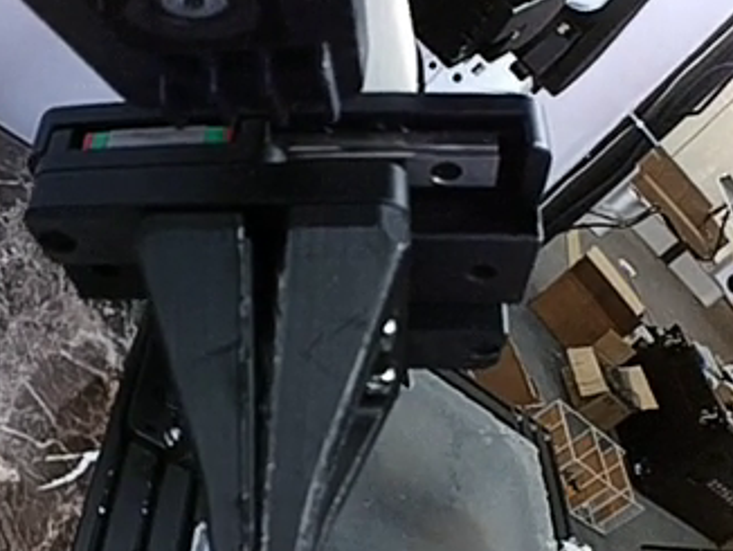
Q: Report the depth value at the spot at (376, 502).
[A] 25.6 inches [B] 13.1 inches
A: [A] 25.6 inches
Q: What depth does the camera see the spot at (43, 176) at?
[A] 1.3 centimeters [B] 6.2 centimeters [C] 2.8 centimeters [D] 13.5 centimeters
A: [D] 13.5 centimeters
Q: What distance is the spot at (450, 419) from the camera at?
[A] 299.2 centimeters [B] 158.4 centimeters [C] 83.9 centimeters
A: [C] 83.9 centimeters
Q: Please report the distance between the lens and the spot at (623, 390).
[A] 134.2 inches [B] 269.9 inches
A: [A] 134.2 inches
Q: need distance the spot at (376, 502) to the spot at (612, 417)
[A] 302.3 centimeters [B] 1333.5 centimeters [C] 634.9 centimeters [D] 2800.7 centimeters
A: [A] 302.3 centimeters
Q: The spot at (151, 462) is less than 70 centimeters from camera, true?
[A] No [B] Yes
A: [B] Yes
